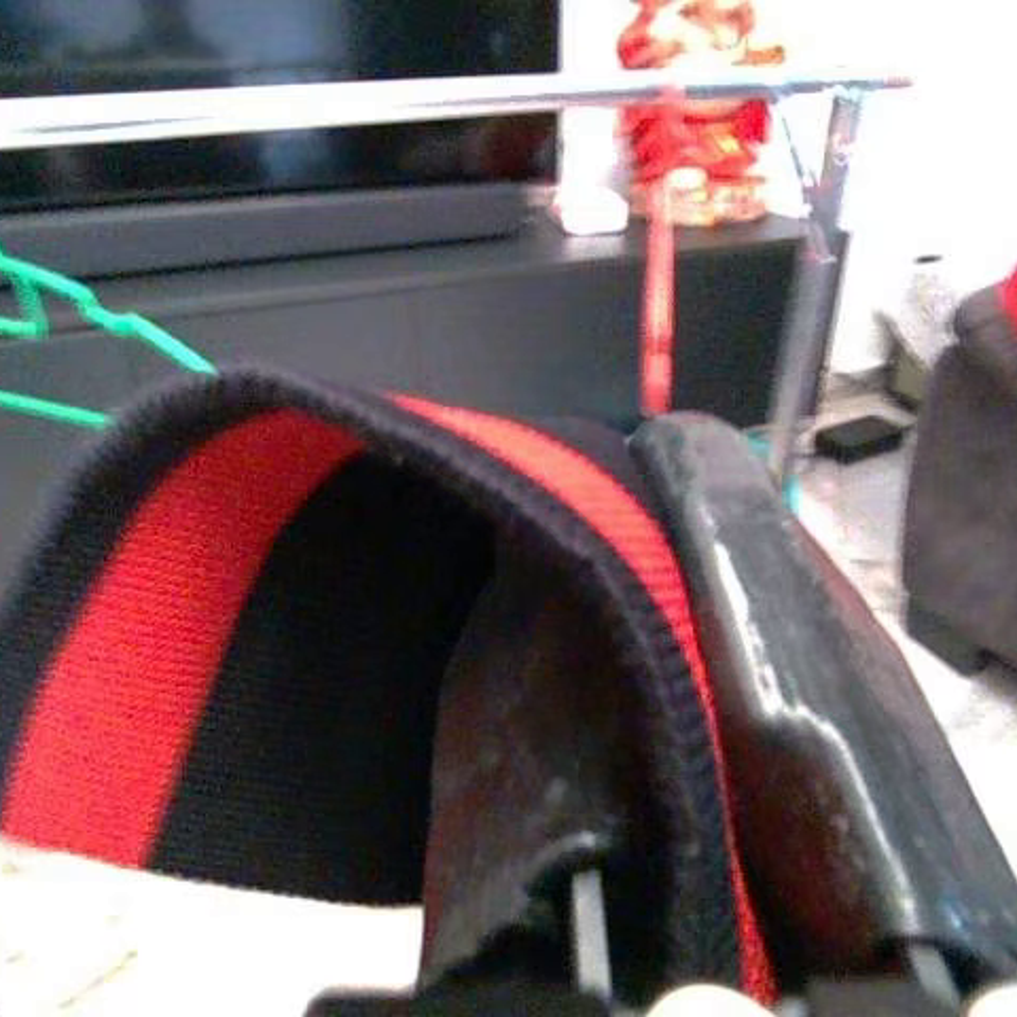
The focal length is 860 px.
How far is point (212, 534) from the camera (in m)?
0.074
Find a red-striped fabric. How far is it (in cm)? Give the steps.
Position in the image: (132, 676)
Opposite edges: (93, 589), (221, 655)
Span in the image = sqrt((221 - 93)**2 + (655 - 589)**2) = 144 px
Real span ~ 1.2 cm
Depth = focal length * real span / span in the image = 860 * 1.2 / 144 = 7.2 cm
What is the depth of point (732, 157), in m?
1.420
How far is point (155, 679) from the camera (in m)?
0.076
